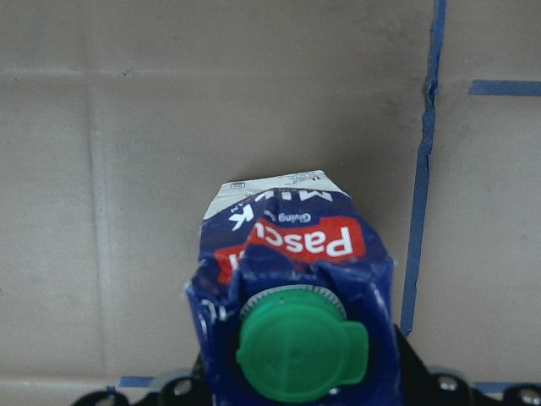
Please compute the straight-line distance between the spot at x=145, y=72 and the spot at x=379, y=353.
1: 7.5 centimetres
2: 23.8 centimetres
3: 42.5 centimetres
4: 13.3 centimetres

2: 23.8 centimetres

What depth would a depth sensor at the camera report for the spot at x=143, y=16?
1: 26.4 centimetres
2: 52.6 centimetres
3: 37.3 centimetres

1: 26.4 centimetres

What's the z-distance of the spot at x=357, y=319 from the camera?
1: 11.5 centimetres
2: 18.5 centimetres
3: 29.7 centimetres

1: 11.5 centimetres

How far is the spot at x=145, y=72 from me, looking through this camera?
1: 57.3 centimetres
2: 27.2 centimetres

2: 27.2 centimetres

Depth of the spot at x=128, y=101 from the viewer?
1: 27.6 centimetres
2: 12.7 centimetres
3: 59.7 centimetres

1: 27.6 centimetres

